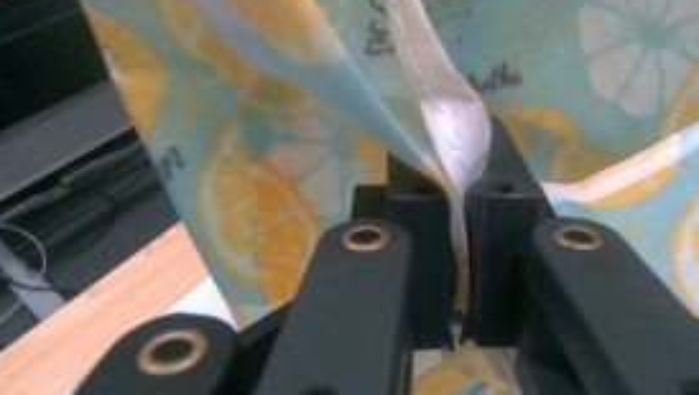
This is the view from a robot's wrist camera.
Between pixel column 70, row 70 and pixel column 483, row 256, the one closer to the camera is pixel column 483, row 256.
The depth of pixel column 65, row 93 is 154.0 cm.
Of pixel column 613, row 263 and pixel column 440, row 284, the lower depth value goes to pixel column 613, row 263.
Pixel column 575, row 238 has a depth from the camera of 7.9 cm.
From where the picture was taken, pixel column 358, row 261 is about 7.4 cm away.
